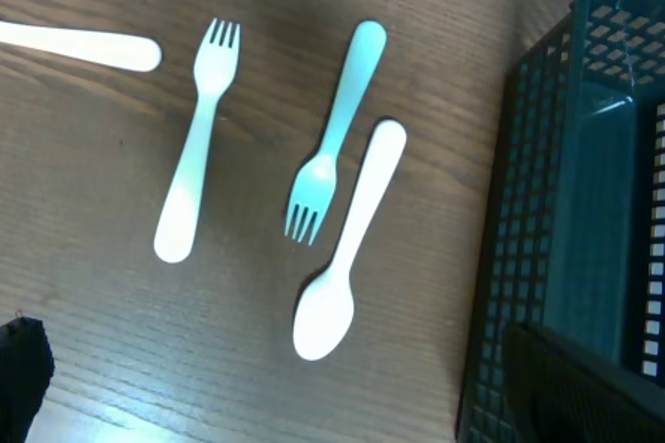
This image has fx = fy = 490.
Left of the end effector or right of it, where's the dark basket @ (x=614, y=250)?
right
Is the pale fork @ (x=217, y=54) right of the gripper or left of it?
left
What distance along the pointing axis separates the jaws from the white utensil handle @ (x=388, y=142) in meters?
0.225
Work out how far the white spoon @ (x=324, y=307) is from the camera's viewpoint. Report lengths in meters.
0.293
right of the claw: the white spoon @ (x=324, y=307)?
Yes.
What vertical correction in the tool frame aligns the tool tip with the pale fork @ (x=217, y=54) in meters?
up 0.003
